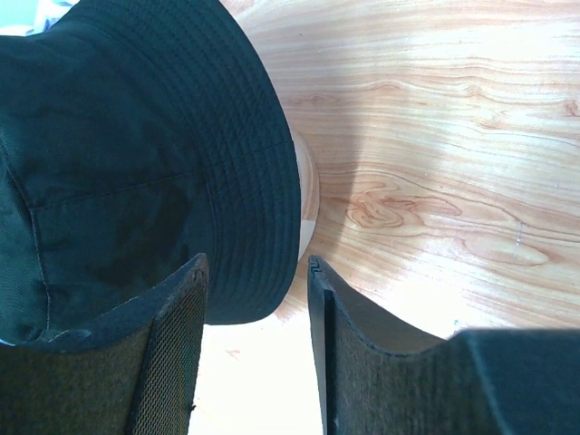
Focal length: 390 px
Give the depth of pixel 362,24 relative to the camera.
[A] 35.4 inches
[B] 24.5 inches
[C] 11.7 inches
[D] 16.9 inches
C
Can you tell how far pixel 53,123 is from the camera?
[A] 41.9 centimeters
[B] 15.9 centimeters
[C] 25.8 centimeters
B
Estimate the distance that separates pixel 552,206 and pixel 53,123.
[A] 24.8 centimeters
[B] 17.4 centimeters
A
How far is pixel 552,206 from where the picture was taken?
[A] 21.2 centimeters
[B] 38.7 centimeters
A
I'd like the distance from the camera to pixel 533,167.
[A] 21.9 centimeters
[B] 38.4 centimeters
A
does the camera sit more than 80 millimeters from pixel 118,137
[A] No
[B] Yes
B
